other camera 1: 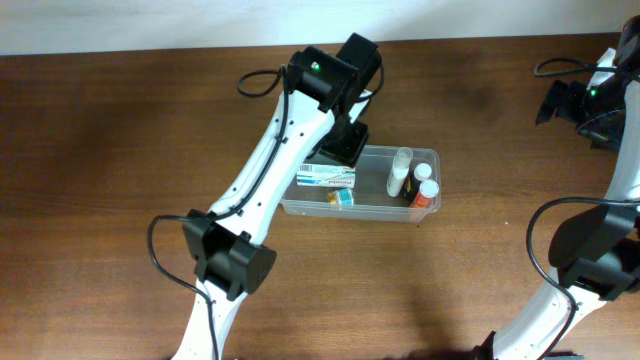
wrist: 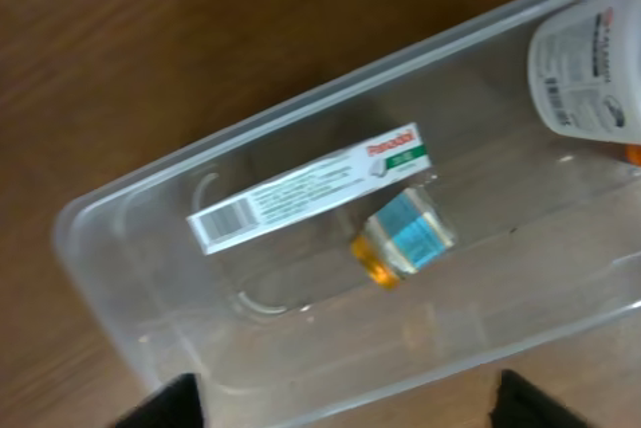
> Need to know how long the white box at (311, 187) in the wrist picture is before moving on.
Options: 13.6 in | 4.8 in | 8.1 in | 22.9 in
4.8 in
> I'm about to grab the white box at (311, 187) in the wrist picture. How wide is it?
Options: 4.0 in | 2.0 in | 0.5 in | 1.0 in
1.0 in
